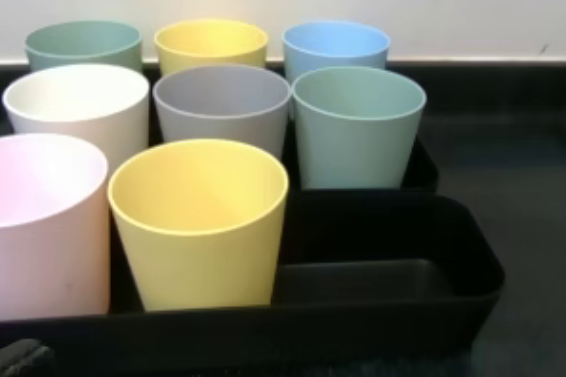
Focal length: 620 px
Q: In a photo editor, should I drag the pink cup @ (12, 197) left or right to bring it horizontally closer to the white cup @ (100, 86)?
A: right
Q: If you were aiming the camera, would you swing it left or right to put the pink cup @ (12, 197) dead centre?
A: left
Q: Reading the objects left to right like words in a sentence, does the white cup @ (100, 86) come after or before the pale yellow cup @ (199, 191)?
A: before
